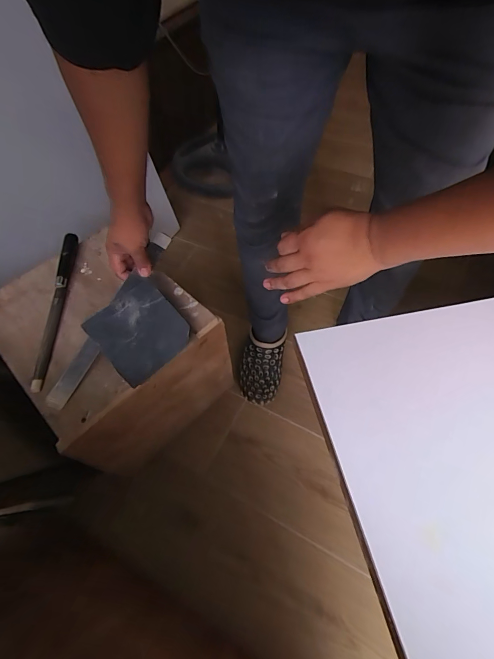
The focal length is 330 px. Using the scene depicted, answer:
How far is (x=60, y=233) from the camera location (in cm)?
104.0

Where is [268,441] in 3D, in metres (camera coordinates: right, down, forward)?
(0.050, 0.260, 0.772)

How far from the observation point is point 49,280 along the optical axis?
62.2 centimetres

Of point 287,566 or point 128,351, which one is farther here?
point 287,566

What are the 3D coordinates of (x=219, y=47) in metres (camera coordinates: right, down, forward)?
(-0.035, -0.356, 0.419)

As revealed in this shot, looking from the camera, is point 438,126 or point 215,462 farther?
point 215,462

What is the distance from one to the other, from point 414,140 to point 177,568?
84.6 centimetres

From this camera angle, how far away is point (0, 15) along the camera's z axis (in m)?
0.908

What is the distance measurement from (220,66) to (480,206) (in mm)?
368

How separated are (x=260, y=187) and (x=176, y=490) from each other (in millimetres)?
632

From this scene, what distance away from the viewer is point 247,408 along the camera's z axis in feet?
2.618

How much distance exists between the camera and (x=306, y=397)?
2.698ft

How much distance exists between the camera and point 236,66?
421 mm

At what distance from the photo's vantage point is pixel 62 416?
500mm

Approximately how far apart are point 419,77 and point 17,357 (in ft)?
2.282

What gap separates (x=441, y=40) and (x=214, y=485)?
0.833 metres

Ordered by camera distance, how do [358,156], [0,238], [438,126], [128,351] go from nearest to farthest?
[438,126] → [128,351] → [0,238] → [358,156]

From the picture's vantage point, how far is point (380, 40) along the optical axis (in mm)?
379

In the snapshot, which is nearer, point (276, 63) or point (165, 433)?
point (276, 63)

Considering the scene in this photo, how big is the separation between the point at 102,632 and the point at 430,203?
699 millimetres

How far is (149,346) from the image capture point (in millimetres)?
546

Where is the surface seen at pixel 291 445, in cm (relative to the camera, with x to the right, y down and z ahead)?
(10.3, 26.7, 76.3)

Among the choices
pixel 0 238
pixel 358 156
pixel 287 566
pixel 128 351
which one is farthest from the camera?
pixel 358 156
